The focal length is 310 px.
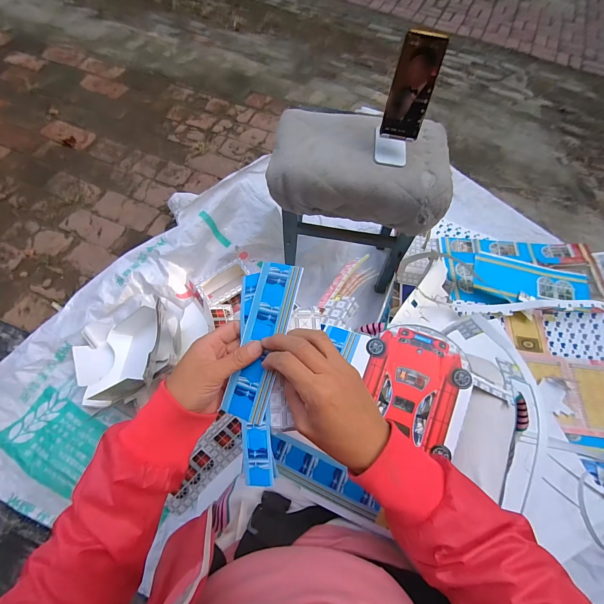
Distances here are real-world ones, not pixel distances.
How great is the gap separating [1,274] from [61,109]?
70.5 centimetres

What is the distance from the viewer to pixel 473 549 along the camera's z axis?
0.240 metres

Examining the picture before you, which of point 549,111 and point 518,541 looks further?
point 549,111

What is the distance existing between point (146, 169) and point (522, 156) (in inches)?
60.01

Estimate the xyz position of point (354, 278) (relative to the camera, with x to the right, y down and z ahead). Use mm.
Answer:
(95, -42, 573)

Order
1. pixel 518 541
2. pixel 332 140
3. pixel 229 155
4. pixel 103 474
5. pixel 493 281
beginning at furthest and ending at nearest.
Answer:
pixel 229 155 → pixel 493 281 → pixel 332 140 → pixel 103 474 → pixel 518 541

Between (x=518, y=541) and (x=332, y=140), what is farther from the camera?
(x=332, y=140)

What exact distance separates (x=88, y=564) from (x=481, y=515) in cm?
32.8

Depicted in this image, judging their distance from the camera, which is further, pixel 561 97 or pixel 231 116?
pixel 561 97

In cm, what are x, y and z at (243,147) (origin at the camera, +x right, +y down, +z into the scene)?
(-23.0, -60.4, 122.6)

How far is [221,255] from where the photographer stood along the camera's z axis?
0.970 metres

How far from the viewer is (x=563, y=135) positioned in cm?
146.8

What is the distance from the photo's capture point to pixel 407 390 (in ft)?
1.350

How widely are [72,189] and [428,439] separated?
4.294 feet

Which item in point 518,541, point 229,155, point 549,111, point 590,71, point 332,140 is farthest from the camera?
point 590,71

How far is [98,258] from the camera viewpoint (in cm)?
101.6

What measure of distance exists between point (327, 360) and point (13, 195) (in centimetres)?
134.2

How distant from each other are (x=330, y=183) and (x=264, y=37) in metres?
1.592

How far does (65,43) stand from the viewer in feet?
4.401

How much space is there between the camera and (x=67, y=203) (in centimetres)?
107.4

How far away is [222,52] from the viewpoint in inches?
57.70

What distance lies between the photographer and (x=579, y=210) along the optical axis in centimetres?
113.9

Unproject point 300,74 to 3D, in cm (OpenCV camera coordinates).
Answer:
(-0.6, -104.4, 143.9)
